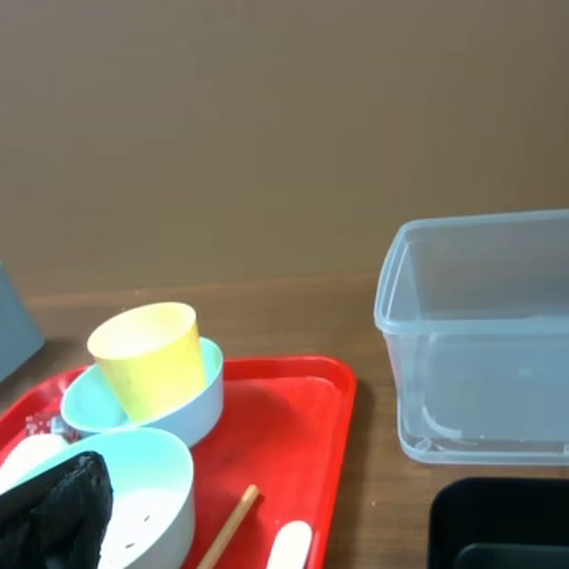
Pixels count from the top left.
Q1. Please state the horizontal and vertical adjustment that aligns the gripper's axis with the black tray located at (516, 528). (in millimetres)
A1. To line the gripper up with the black tray located at (516, 528) in its own frame, it should move 81 mm right and 156 mm down.

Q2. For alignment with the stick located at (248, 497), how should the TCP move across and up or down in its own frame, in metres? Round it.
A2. In the gripper frame, pointing the fingers straight at the stick located at (248, 497) calls for a shift of 0.07 m left and 0.18 m down.

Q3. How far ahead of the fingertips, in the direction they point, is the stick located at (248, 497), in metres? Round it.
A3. Depth-wise, along the approach, the stick located at (248, 497) lies in front of the fingers by 0.17 m.

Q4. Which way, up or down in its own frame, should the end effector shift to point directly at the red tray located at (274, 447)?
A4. In the tool frame, the vertical direction toward the red tray located at (274, 447) is down.

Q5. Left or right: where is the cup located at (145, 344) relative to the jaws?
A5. With the gripper as reference, the cup located at (145, 344) sits to the left.

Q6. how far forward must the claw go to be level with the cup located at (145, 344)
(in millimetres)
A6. The forward offset of the cup located at (145, 344) from the gripper's fingertips along the gripper's pointing direction is 243 mm.

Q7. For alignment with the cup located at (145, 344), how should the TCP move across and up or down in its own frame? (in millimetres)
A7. In the gripper frame, pointing the fingers straight at the cup located at (145, 344) calls for a shift of 152 mm left and 117 mm down.

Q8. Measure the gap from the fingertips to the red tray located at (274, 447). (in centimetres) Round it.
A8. Straight-line range from the fingertips to the red tray located at (274, 447): 30 cm.

